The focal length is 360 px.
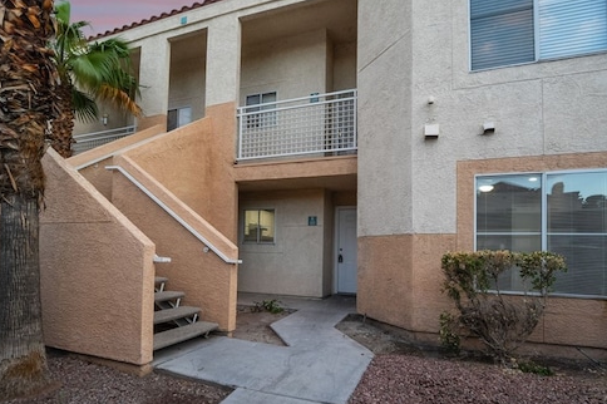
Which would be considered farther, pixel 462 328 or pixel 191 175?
pixel 191 175

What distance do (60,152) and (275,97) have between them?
5810 mm

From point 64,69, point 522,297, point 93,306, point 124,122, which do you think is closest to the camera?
point 93,306

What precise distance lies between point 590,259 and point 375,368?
3531mm

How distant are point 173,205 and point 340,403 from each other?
4215mm

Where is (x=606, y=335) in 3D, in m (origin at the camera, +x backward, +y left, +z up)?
(-5.22, -4.28, -1.90)

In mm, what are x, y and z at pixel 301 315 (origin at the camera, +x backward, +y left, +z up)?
(-7717, 51, -2420)

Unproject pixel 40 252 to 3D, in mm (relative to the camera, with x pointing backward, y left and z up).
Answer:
(-5109, 3756, -727)

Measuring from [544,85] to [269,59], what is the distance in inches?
300

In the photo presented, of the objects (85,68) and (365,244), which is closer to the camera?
(365,244)

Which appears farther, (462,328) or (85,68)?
(85,68)

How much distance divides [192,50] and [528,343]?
1171 cm

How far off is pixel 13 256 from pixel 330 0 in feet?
27.6

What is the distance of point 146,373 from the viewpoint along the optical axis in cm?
444

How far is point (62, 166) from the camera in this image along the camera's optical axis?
5.18m

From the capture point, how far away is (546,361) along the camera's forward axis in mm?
5339

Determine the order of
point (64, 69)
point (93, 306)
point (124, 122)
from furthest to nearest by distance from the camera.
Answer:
point (124, 122) → point (64, 69) → point (93, 306)

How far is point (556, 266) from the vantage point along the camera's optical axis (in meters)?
4.96

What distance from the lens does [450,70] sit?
20.5 feet

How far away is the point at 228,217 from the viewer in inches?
363

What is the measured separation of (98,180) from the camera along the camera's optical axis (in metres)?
7.58

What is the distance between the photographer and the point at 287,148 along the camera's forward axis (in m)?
9.65

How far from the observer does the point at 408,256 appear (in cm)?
624
